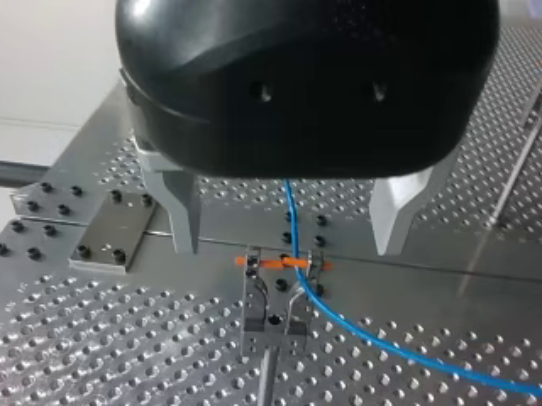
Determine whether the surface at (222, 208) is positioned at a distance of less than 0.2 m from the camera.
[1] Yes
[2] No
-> [2] No
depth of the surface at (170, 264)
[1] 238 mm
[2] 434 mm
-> [2] 434 mm
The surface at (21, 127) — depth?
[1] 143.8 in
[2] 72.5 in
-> [2] 72.5 in
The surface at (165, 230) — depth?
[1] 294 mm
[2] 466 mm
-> [2] 466 mm
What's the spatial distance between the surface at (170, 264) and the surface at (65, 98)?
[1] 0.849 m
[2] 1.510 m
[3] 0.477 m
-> [2] 1.510 m
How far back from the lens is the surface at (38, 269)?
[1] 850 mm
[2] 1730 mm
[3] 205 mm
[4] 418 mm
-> [4] 418 mm
